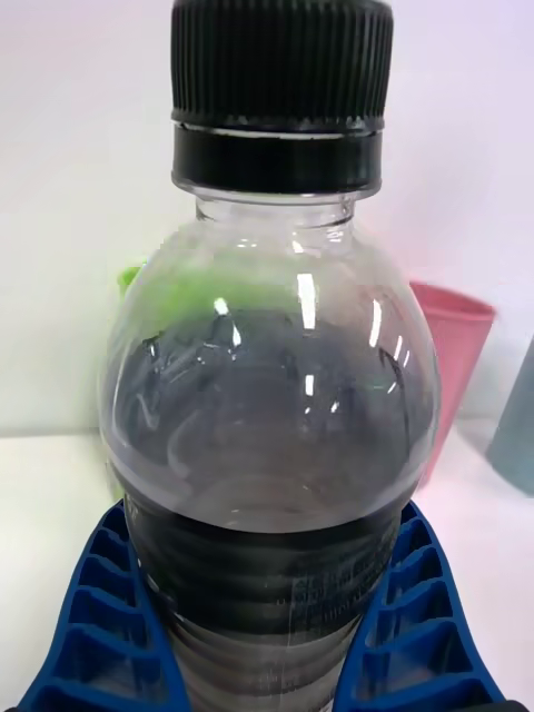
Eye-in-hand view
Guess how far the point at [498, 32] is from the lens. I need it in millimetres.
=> It's roughly 495 mm from the lens.
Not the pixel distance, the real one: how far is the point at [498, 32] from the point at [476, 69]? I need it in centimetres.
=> They're about 4.3 cm apart.
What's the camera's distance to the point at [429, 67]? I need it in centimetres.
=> Looks like 48.5 cm.
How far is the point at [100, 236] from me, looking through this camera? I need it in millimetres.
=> Maybe 443 mm.
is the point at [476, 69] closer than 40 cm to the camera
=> no
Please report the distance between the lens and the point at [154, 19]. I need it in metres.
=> It's about 0.384 m away.
